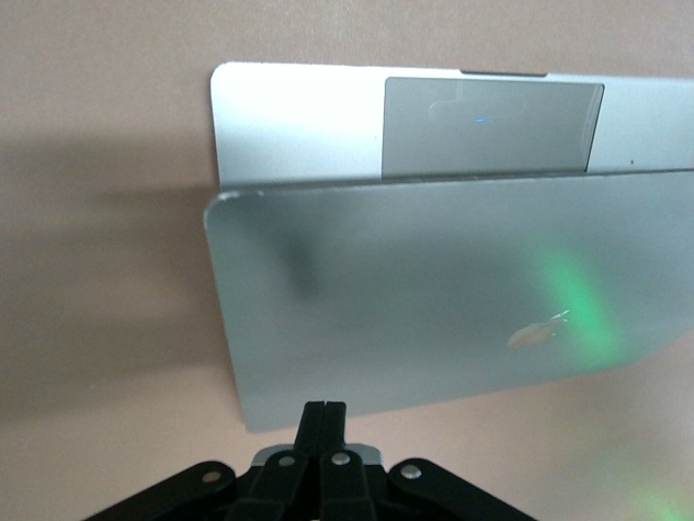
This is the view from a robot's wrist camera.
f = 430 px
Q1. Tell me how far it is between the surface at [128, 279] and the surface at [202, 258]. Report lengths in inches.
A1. 1.5 inches

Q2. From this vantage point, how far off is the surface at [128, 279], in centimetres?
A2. 22.3 centimetres

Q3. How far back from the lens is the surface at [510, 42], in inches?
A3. 9.0 inches

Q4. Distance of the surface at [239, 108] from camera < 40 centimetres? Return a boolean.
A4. true

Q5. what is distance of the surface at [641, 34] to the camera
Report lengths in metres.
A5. 0.245 metres

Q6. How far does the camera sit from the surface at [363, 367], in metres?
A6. 0.275 metres

